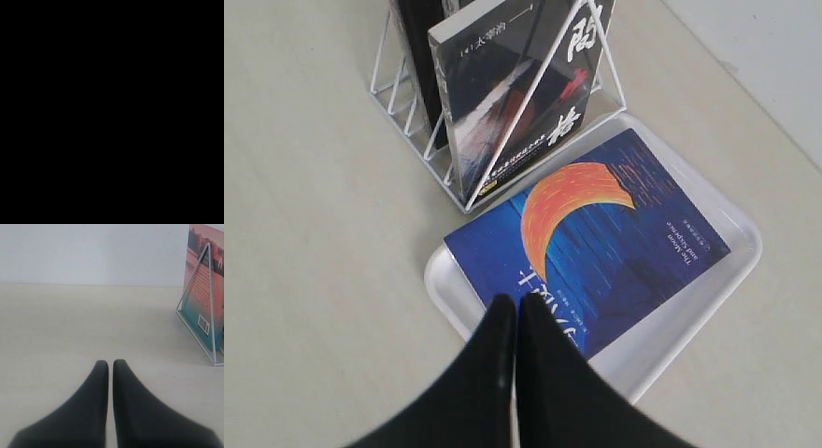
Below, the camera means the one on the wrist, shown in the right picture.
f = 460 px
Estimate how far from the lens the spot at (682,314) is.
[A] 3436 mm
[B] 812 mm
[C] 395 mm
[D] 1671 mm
C
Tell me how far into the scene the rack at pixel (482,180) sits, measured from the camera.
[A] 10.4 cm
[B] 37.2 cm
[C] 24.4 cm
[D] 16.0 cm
B
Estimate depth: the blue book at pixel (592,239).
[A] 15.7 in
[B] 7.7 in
A
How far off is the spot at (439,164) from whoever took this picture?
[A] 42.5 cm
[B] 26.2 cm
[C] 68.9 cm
A
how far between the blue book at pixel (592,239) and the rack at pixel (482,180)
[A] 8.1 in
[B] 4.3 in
B
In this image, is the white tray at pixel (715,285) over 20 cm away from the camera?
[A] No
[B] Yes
B
